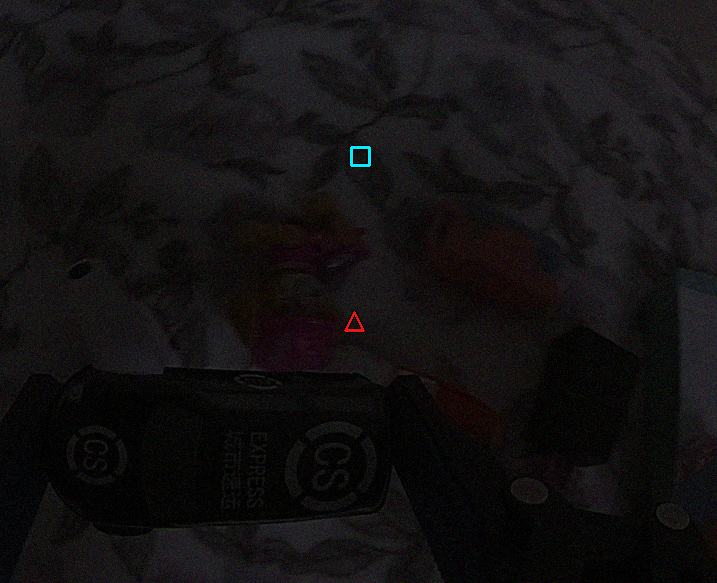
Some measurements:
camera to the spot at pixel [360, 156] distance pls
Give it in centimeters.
27.1 centimeters
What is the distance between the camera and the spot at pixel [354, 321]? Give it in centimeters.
23.9 centimeters
